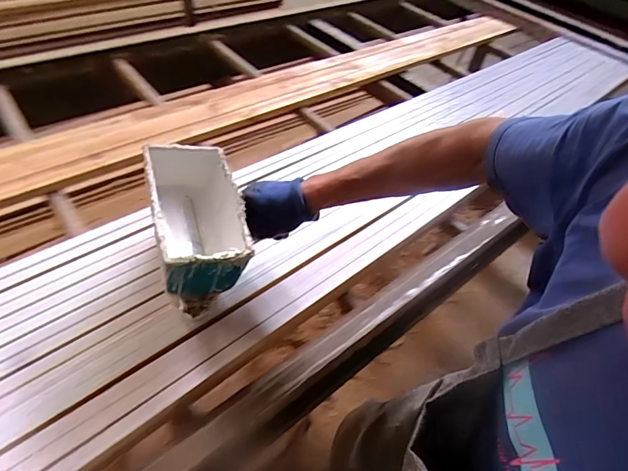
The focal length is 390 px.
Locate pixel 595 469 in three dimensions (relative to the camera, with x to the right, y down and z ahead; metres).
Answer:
(0.149, 0.124, 0.206)

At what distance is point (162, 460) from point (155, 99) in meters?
0.937

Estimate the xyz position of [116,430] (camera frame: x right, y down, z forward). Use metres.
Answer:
(-0.223, 0.220, 0.439)

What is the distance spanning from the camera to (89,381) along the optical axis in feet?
1.552

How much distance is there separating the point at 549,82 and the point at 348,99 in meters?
0.684

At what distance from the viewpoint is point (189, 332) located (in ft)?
1.701

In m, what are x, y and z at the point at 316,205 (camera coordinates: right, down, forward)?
(0.003, -0.039, 0.506)

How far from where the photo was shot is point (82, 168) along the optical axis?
0.777m

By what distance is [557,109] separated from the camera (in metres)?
1.160

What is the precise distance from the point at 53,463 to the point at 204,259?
0.267m

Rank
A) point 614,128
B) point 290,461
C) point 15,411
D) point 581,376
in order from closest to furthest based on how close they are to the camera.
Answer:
point 581,376
point 614,128
point 15,411
point 290,461

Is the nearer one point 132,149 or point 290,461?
point 132,149

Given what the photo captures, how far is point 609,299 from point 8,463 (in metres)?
0.559

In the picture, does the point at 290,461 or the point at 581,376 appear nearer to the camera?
the point at 581,376

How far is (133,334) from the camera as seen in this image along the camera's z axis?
512mm

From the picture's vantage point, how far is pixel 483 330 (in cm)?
163.6

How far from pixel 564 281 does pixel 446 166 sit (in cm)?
23.0

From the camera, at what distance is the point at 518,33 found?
5.514 feet

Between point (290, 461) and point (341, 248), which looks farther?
point (290, 461)

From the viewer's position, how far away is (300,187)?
19.91 inches

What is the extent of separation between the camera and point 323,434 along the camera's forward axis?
124.4 centimetres

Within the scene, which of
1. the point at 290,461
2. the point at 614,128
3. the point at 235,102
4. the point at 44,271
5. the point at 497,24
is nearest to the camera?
the point at 614,128

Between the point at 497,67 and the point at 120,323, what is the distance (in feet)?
4.315
